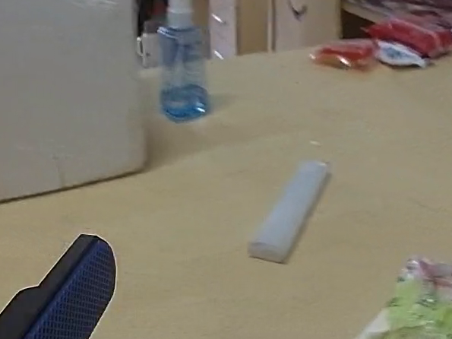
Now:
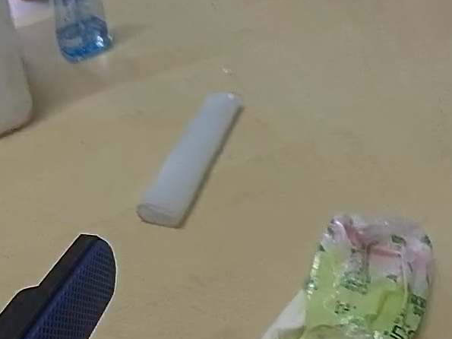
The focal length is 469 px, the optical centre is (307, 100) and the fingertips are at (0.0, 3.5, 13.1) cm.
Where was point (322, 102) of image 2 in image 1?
[396, 174]
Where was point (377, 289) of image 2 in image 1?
[443, 307]
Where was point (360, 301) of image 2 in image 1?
[431, 313]
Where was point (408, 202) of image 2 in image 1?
out of view
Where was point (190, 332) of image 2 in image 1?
out of view
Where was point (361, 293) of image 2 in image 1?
[432, 309]
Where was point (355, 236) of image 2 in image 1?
[427, 270]
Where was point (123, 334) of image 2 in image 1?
out of view
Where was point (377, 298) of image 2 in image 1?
[443, 313]
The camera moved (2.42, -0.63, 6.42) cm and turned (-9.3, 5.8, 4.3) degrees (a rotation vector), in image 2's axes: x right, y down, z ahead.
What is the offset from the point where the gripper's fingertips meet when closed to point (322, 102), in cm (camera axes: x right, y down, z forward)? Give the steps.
Match in image 1: (396, 174)
Lens distortion: small
With the camera's turn undone = (396, 174) rotated by (9.3, -5.8, -4.3) degrees = (349, 92)
Disparity in x = 349 - 322 = 27 px
Pixels from centre = 349 - 307 = 42 px
Depth = (focal length * move right - pixels from centre * move ahead) / disparity = (469 * 2.42 - 42 * 6.42) / 27 = (1134.98 - 269.64) / 27 = 865.34 / 27 = 32.0 cm
Right of the camera = (x - centre x) * depth / focal length = (322 - 307) * 32.0 / 469 = 1.0 cm
Down from the camera = (y - centre y) * depth / focal length = (102 - 100) * 32.0 / 469 = 0.1 cm
From the fingertips = (right, down, depth) - fingertips = (1.0, 0.1, 32.0) - (0.0, 3.5, 13.1) = (1.0, -3.4, 18.9) cm
Would closing now pinch that exact spot? no
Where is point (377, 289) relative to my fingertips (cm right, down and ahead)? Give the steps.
Match in image 1: (443, 307)
Lens distortion: too large to triangulate
Depth ≈ 15.1 cm
Right of the camera ≈ 2.4 cm
Down from the camera ≈ 6.5 cm
From the fingertips = (right, down, depth) - fingertips = (2.4, 6.5, 15.1) - (0.0, 3.5, 13.1) = (2.4, 3.0, 2.0) cm
Would closing now pinch that exact spot? no
